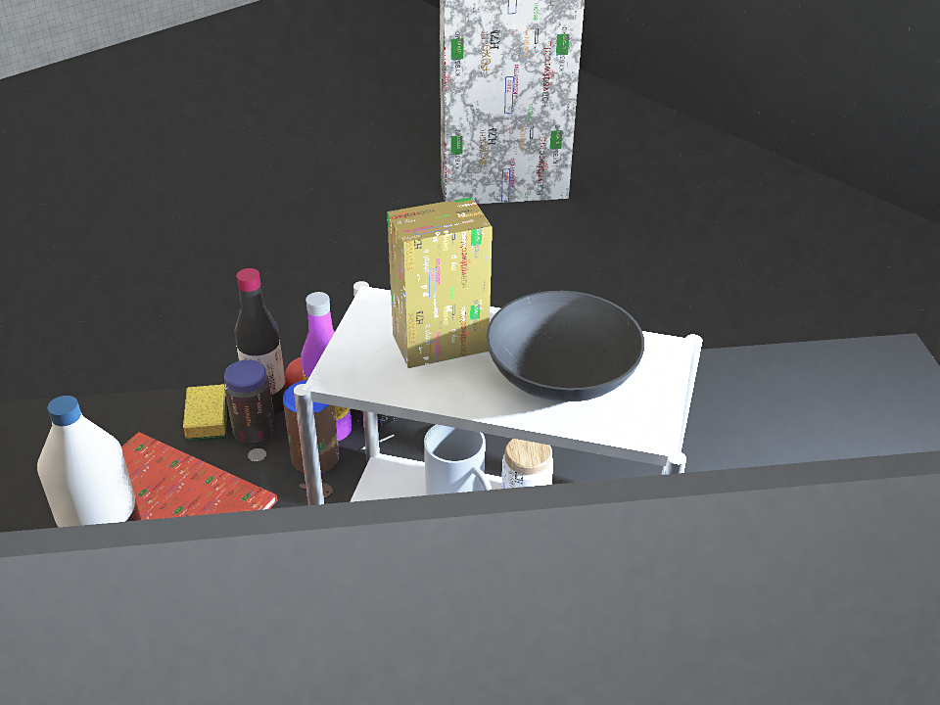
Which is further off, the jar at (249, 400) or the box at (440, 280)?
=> the jar
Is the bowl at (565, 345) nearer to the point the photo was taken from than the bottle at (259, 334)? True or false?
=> true
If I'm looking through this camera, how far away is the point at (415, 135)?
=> 3.7 m
